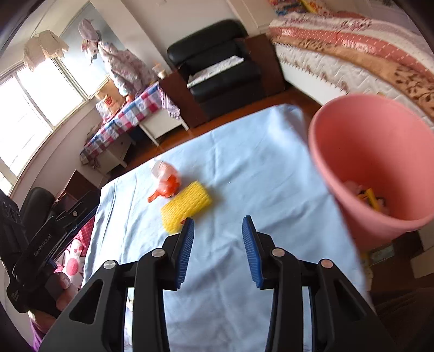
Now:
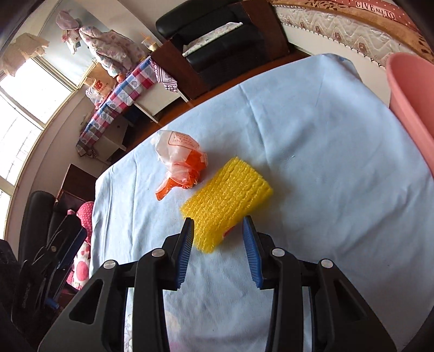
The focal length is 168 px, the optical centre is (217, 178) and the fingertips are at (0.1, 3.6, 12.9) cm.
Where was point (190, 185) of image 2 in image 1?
[169, 196]
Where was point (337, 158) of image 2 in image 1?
[255, 184]
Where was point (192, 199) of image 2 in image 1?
[168, 203]
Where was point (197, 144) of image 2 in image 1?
[176, 170]
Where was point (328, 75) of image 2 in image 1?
[272, 125]
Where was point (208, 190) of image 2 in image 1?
[177, 198]
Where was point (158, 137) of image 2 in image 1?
[153, 164]
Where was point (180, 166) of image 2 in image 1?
[164, 183]
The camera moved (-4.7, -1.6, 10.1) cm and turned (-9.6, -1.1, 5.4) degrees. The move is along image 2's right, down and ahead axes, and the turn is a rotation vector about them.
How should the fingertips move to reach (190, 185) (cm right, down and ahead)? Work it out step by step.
Same point in image 1: (169, 196)
Lens distortion: too large to triangulate
Estimated depth ~ 15.9 cm
Right of the camera = (x - centre x) * depth / focal length = (190 - 217) * 15.9 / 168 = -2.6 cm
Down from the camera = (y - centre y) * depth / focal length = (185 - 178) * 15.9 / 168 = 0.7 cm
From the fingertips = (right, down, depth) - fingertips = (-2.6, 0.7, 15.9) - (0.1, 3.6, 12.9) = (-2.7, -2.9, 3.0) cm
Between the fingers? no
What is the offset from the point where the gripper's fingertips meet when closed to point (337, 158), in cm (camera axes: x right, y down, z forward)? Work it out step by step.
Same point in image 1: (255, 184)
Lens distortion: too large to triangulate
Estimated depth ~ 11.3 cm
Right of the camera ~ 9.9 cm
Down from the camera ~ -1.6 cm
From the fingertips = (right, down, depth) - fingertips = (9.9, -1.6, 11.3) - (0.1, 3.6, 12.9) = (9.8, -5.2, -1.6) cm
Between the fingers? no
